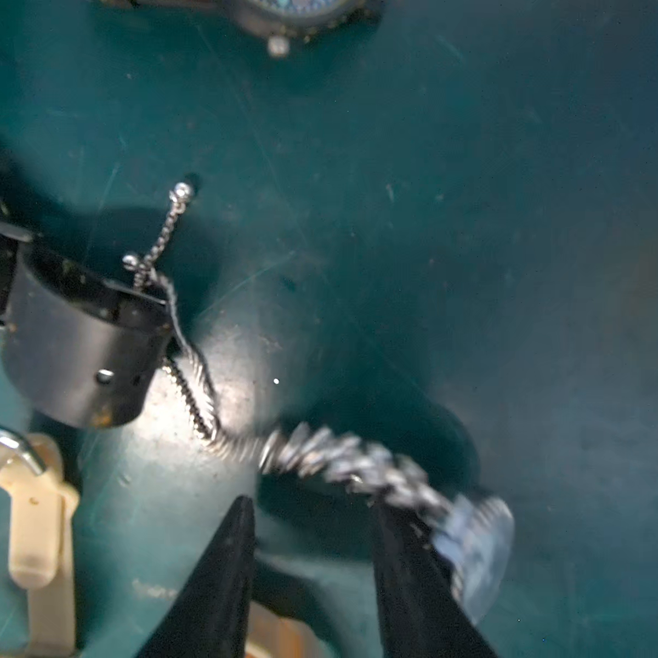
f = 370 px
sideways offset of the black-strap watch at pixel x=52, y=342 from fingertips = left 49 millimeters
wrist image vertical delta from the gripper axis to the black-strap watch at pixel x=52, y=342 = up 52 millimeters
